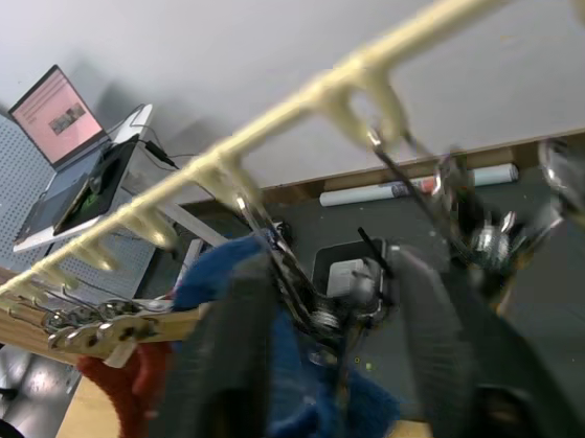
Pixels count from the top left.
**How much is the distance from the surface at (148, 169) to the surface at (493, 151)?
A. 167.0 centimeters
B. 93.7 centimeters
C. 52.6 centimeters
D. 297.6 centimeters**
B

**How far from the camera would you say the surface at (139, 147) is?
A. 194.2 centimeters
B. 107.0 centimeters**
B

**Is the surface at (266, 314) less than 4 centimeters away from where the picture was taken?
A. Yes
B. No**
B

